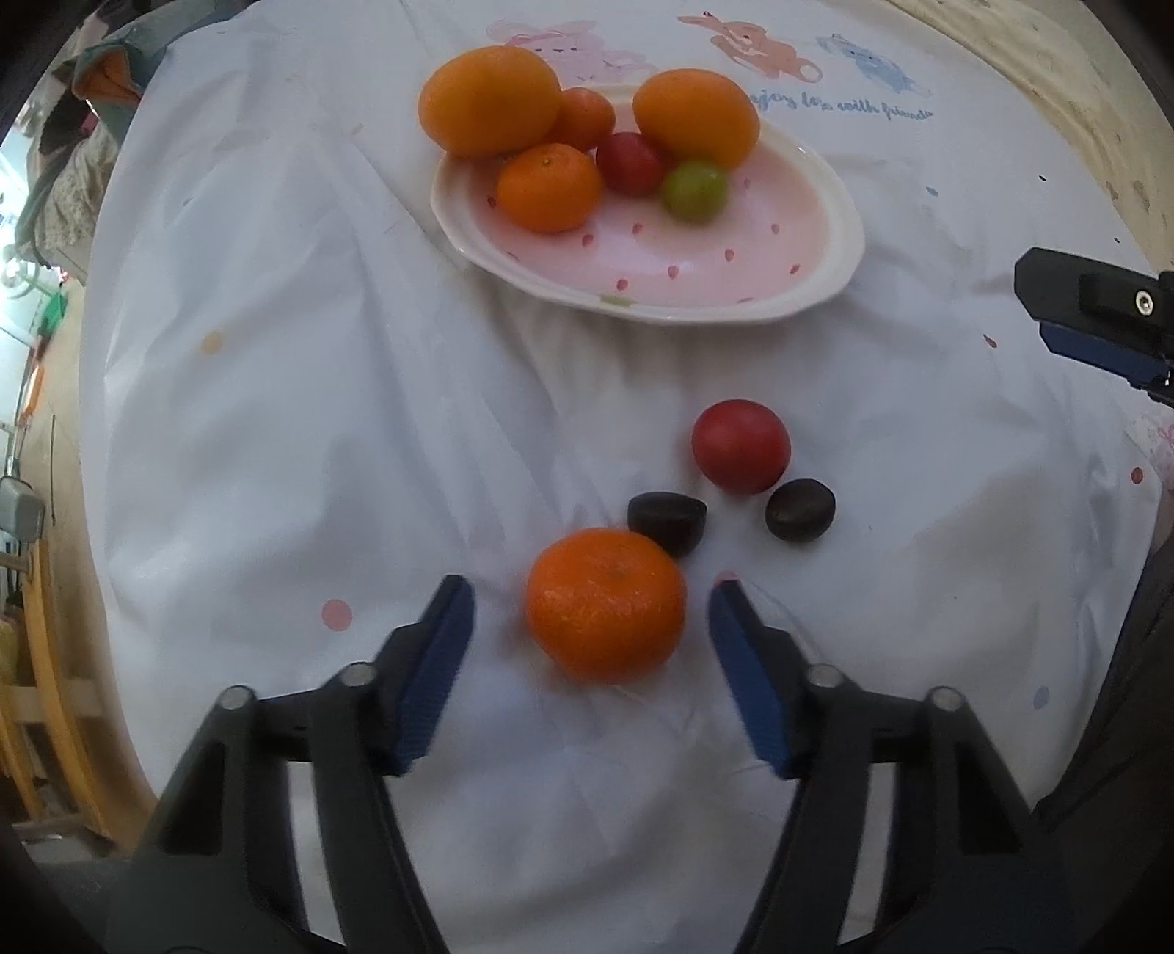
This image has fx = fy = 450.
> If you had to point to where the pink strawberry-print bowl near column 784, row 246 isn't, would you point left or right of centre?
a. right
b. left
b
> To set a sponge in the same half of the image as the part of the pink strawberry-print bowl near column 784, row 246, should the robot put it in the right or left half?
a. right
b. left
a
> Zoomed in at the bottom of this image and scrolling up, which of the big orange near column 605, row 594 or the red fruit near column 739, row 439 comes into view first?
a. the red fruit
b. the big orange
b
